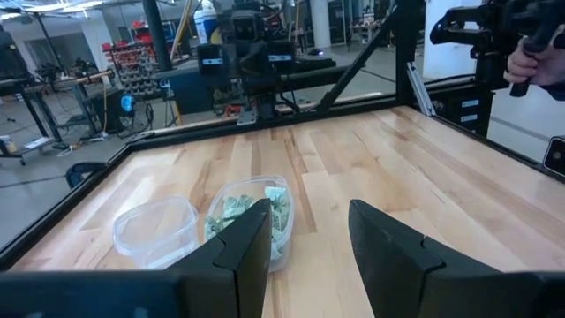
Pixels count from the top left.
Tell me the distance between the camera and the surface at (111, 26). Tell me briefly. Depth: 3.744 m.
Are the camera and the surface at (403, 183) separated by more than 0.8 m? Yes or no? No.
What's the distance to the surface at (316, 26) from the camera position? Tell me briefly. About 3.980 m from the camera.
the surface at (154, 164) or the surface at (259, 167) nearer to camera
Answer in a sentence. The nearer one is the surface at (259, 167).
